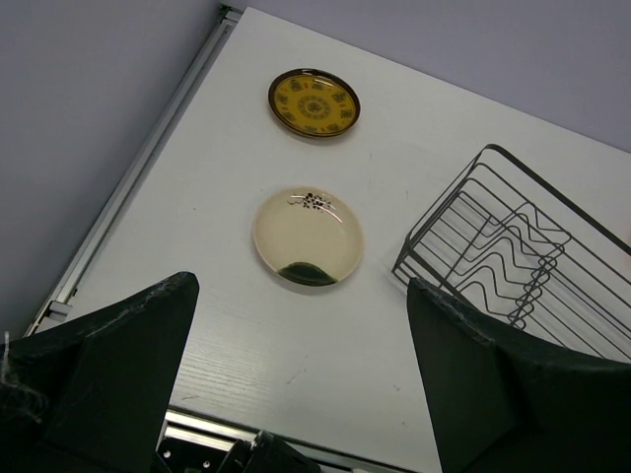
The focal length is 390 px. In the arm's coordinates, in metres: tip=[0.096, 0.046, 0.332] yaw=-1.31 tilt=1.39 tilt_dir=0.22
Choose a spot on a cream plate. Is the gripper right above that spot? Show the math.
Cream plate: at (308, 232)
Going straight down, the gripper lands at: (238, 393)
Error right in the picture ≈ 0.072 m
Error up in the picture ≈ 0.213 m
Picture right, in the arm's axes = (cos(yaw), sin(yaw)) = (cos(-1.31), sin(-1.31)) = (0.258, -0.966)
Picture up, in the arm's axes = (-sin(yaw), cos(yaw)) = (0.966, 0.258)
Move = error right × picture right + error up × picture up = 0.072 × (0.258, -0.966) + 0.213 × (0.966, 0.258) = (0.224, -0.015) m
Target = tip + move = (0.096, 0.046) + (0.224, -0.015) = (0.320, 0.031) m
Length of the move = √(0.224² + (-0.015)²) = 0.225 m
Lined up (within 0.02 m)? 0.225 ≥ 0.02, so no
